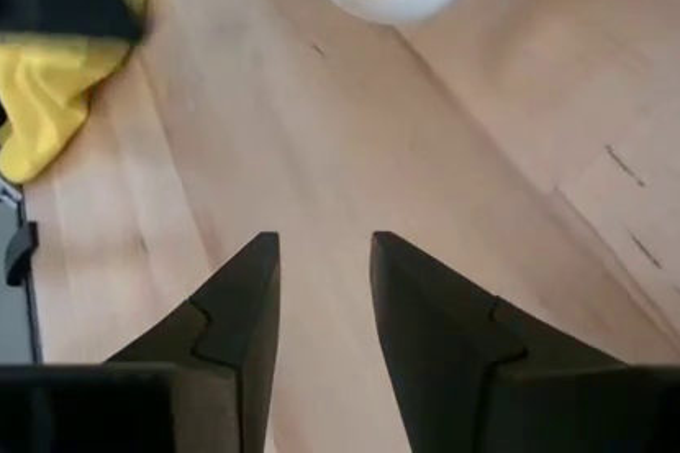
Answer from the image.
The yellow cloth located at x=45, y=69 lies to the gripper's left.
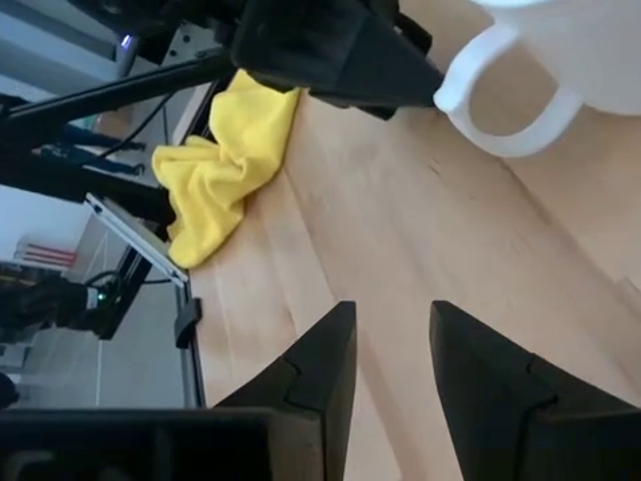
The yellow cloth located at x=208, y=173 lies to the gripper's left.
